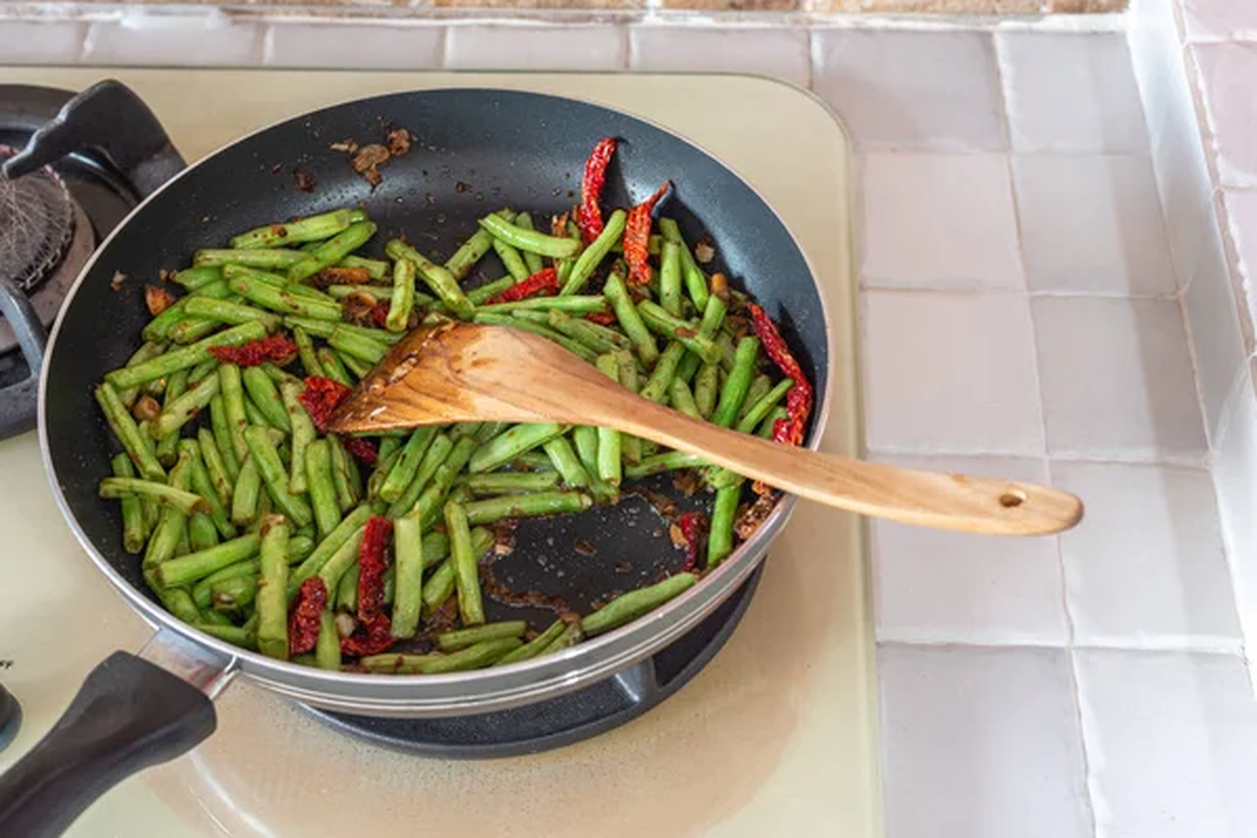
[request] Need to know if the surface at <1155, 323> is further from the camera than the wooden spatula at <596, 399>. Reply YES or NO.
[reply] YES
[request] Please compute the straight-line distance between the wooden spatula at <596, 399> and the dried red chili pepper at <788, 369>. Use mm. Tell me briefly.
[reply] ~95 millimeters
[request] What depth would a depth sensor at the camera report for the green bean at <443, 660> (mm)? Tell me briefly.
[reply] The camera is 704 millimeters from the green bean at <443, 660>.
[request] Q: distance between the green bean at <443, 660> and the surface at <1155, 323> (mm)? Tell me briefly.
[reply] The distance is about 357 millimeters.
[request] Give the depth of the dried red chili pepper at <788, 369> relative to the camera. Use mm. Tell me briefly.
[reply] 765 millimeters from the camera.
[request] Determine the distance from the surface at <1031, 679> to the surface at <654, 715>. Use mm. Tell me briefly.
[reply] It comes to 150 millimeters.
[request] In terms of distance to the camera, which is greater: the surface at <654, 715> or the surface at <822, 160>? Tell me briefly.
[reply] The surface at <822, 160>, it's more distant.
